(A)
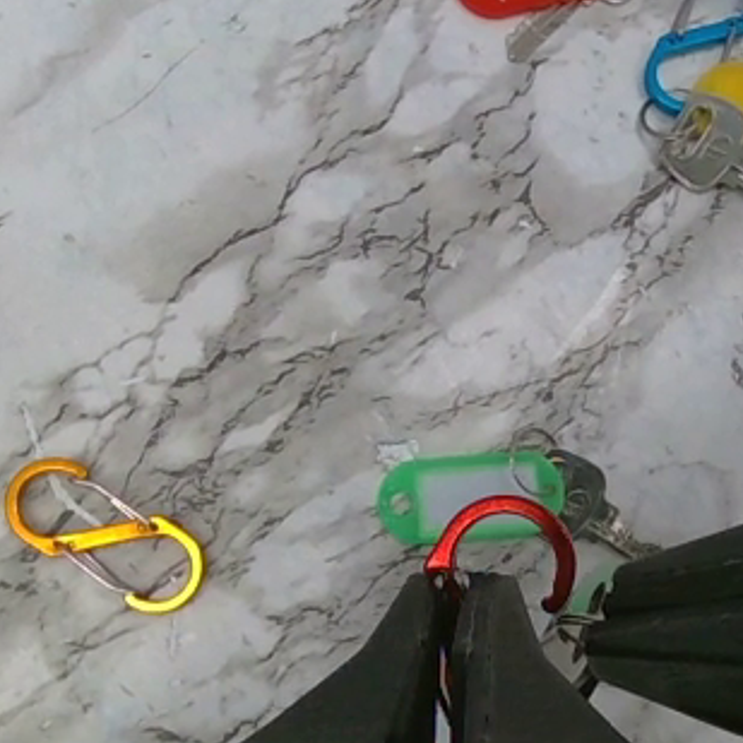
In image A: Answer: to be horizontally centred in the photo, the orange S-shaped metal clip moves right.
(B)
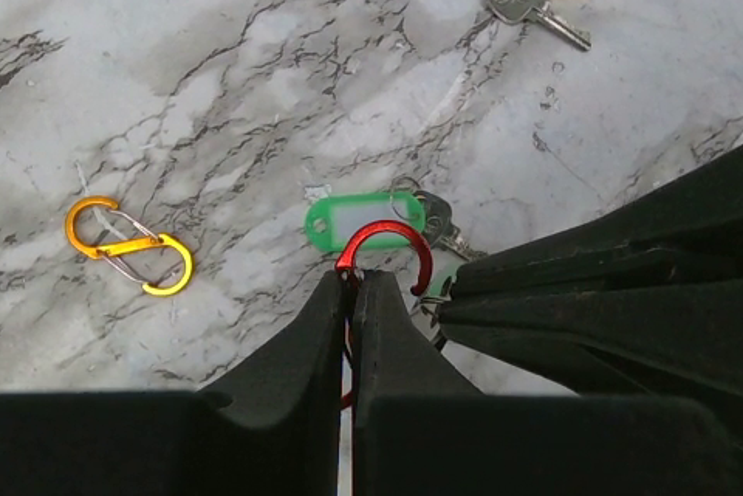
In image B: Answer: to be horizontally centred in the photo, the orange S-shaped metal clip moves right.
